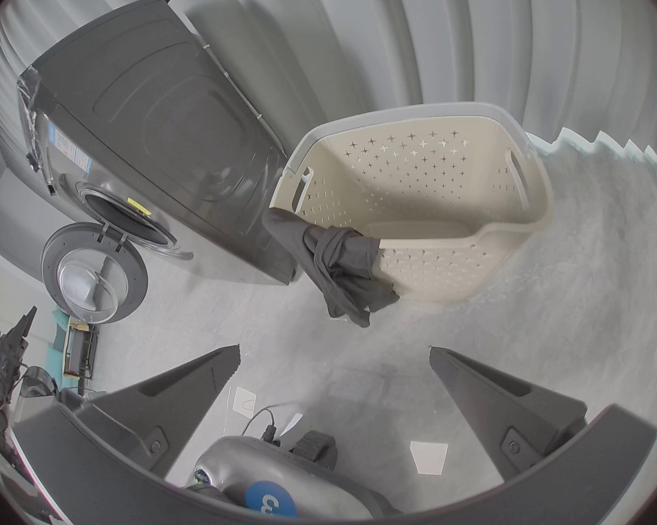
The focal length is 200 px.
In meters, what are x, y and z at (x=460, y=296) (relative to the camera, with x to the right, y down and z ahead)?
(0.298, 0.081, 0.405)

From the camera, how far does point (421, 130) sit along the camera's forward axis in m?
0.31

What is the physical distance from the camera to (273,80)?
511 mm

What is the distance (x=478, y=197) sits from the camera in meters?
0.37

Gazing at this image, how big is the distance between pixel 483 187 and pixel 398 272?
0.868 ft

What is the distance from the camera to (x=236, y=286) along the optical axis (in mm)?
806

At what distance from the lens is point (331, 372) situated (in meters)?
0.52

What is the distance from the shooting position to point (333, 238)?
0.27 metres

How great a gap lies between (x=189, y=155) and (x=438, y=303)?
0.67 m

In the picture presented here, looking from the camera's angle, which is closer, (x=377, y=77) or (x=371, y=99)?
(x=377, y=77)

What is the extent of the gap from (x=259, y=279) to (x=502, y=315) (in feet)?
2.28

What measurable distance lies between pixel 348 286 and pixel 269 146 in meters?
0.50

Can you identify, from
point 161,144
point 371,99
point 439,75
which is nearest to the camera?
point 161,144

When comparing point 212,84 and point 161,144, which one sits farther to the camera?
point 212,84

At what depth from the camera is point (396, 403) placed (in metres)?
0.42

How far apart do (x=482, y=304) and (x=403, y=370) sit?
0.25m

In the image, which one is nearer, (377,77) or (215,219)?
(215,219)

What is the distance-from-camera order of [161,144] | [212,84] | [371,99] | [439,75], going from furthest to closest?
[371,99] → [439,75] → [212,84] → [161,144]

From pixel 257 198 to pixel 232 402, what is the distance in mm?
700

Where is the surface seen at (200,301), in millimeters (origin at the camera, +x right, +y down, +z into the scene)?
(-622, 196, 880)

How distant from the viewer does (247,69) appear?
45.2 cm

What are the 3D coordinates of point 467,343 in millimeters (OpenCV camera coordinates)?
(331, 200, 407)

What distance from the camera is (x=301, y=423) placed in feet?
1.61
